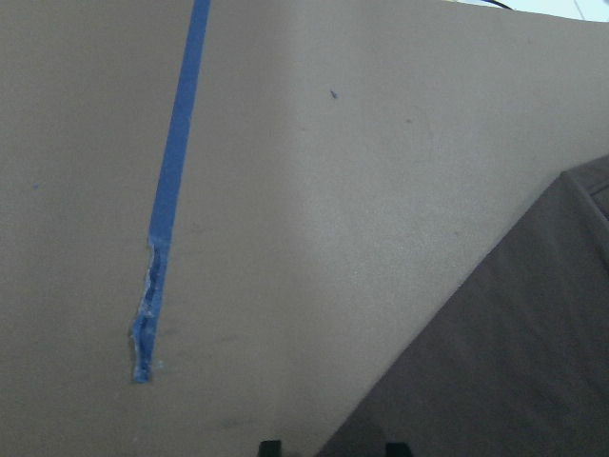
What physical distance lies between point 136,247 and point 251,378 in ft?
0.242

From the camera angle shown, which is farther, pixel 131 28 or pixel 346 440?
pixel 131 28

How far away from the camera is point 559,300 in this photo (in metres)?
0.202

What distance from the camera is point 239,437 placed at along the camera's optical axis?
0.157 metres

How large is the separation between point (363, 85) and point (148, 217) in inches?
5.57

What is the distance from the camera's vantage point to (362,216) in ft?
0.689

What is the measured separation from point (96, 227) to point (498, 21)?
287 millimetres

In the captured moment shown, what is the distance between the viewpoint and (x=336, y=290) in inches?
7.47

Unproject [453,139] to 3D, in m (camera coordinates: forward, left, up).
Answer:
(0.243, -0.081, 0.050)

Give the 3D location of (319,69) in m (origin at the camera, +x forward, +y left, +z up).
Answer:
(0.255, -0.008, 0.093)

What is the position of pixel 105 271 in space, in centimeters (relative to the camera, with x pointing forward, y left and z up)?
(18.1, 8.2, -1.7)

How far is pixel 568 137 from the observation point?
0.839 ft

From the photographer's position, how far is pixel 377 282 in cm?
19.4

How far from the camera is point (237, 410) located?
6.37 inches

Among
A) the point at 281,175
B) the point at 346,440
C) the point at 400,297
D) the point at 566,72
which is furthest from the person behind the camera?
the point at 566,72

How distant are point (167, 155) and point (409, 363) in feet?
0.474

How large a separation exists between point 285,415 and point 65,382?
81 millimetres

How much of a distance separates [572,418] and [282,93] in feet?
0.665

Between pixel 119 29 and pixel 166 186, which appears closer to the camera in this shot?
pixel 166 186

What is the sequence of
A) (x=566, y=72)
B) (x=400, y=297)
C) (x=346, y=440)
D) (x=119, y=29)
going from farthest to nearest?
1. (x=566, y=72)
2. (x=119, y=29)
3. (x=400, y=297)
4. (x=346, y=440)

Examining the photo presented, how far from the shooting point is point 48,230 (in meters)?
0.186

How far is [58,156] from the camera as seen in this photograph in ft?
0.672

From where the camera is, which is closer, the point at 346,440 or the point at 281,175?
the point at 346,440
